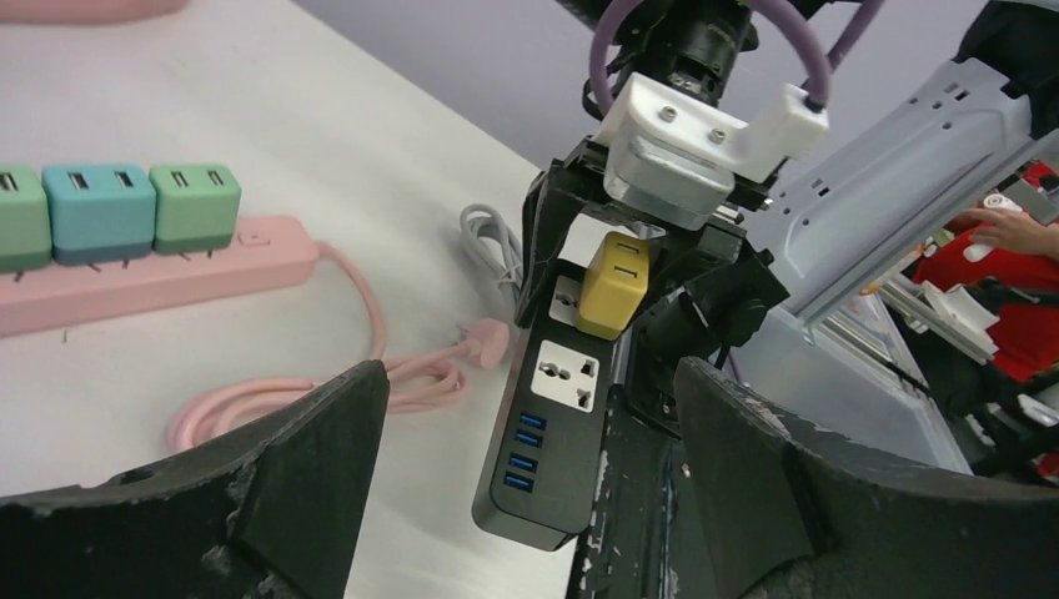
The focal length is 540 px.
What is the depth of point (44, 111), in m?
0.36
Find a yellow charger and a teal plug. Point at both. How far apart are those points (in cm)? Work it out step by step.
Yellow charger: at (616, 275), depth ≈ 27.1 cm
Teal plug: at (28, 258), depth ≈ 25.1 cm
Difference across the image ≈ 27.9 cm
Depth difference = 27.1 − 25.1 = 2.0 cm
Distance = √(difference across the image² + depth difference²) = √(27.9² + 2.0²) = 28.0 cm
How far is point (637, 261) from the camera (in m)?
0.28
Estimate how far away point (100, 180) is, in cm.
25.7
